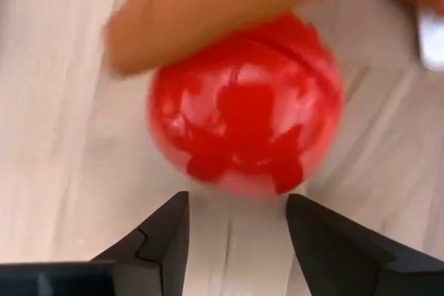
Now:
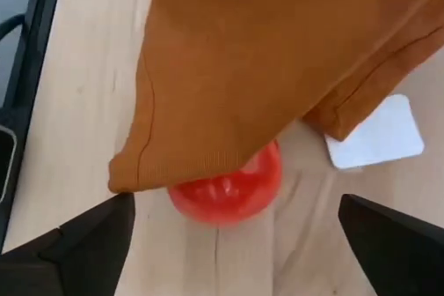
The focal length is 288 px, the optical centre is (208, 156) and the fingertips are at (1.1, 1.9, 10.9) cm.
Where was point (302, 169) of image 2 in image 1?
[371, 60]
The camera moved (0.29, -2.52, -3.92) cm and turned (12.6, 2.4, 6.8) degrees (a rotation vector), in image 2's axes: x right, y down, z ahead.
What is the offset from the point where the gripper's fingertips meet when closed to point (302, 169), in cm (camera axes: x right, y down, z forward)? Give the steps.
Match in image 1: (371, 60)
Lens distortion: small
With the camera's turn undone = (371, 60) rotated by (-12.6, -2.4, -6.8) degrees = (340, 111)
Parallax in y = 111 - 169 = -58 px
Pixels from centre = 111 - 156 = -45 px
Depth = (focal length * move down - pixels from centre * move ahead) / parallax = (288 * (-2.52) - (-45) * (-3.92)) / (-58) = (-725.76 - 176.4) / (-58) = -902.16 / (-58) = 15.6 cm
Right of the camera = (x - centre x) * depth / focal length = (302 - 208) * 15.6 / 288 = 5.1 cm
Down from the camera = (y - centre y) * depth / focal length = (169 - 156) * 15.6 / 288 = 0.7 cm
From the fingertips = (right, down, depth) - fingertips = (5.1, 0.7, 15.6) - (1.1, 1.9, 10.9) = (4.0, -1.2, 4.7) cm
Would closing now pinch that exact spot? no
